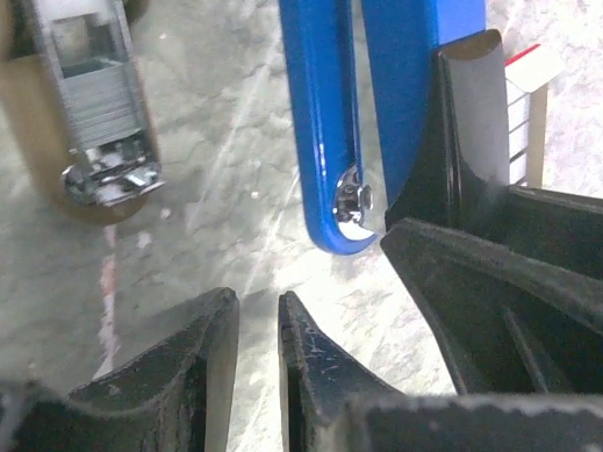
<question>how far away is the spot at pixel (471,172) from the camera in this shot
In cm, please. Reply in plain English.</question>
<answer>The camera is 12.4 cm from the spot at pixel (471,172).</answer>
<question>Camera-to-spot at pixel (473,216) range, in cm? Reply in plain English.</question>
<answer>Looks like 12.9 cm.</answer>
<question>what's the real distance the spot at pixel (134,236) to the spot at pixel (263,345)
In cm, please. Reply in plain English.</question>
<answer>I get 6.3 cm.</answer>
